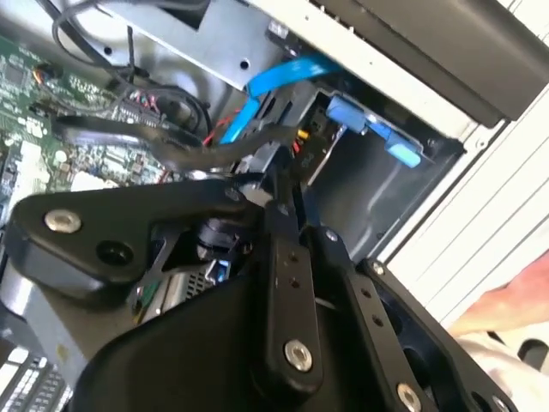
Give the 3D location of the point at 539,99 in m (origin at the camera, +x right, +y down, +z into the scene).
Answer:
(0.239, -0.094, 0.302)

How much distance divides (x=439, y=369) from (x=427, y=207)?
0.283 feet

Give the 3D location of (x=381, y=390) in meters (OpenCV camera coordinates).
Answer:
(0.021, 0.036, 0.065)

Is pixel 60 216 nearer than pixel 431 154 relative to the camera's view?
Yes

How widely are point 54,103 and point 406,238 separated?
27.2 cm

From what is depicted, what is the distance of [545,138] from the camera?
1.054ft

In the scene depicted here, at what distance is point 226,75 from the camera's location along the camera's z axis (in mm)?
188

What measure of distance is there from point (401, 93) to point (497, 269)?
0.373 meters

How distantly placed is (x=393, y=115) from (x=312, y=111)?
0.115 feet

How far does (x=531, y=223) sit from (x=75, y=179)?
46.4 centimetres

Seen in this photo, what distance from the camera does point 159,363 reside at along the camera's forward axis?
6.0 centimetres

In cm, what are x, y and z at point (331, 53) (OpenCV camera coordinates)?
(2.1, -5.3, 12.0)

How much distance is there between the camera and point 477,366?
8.8 cm

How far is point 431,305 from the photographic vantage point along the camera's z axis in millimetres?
420

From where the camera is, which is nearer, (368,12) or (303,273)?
(303,273)

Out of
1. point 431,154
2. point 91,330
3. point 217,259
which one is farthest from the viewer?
point 431,154

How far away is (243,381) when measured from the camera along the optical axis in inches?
2.53

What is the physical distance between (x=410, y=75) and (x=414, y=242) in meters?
0.280

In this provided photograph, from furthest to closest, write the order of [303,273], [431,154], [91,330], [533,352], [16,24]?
[533,352] > [16,24] > [431,154] > [303,273] > [91,330]

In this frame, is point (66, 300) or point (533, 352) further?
point (533, 352)

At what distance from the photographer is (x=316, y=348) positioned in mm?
69

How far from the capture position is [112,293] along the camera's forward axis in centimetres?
6.7

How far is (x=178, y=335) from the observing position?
0.067 meters
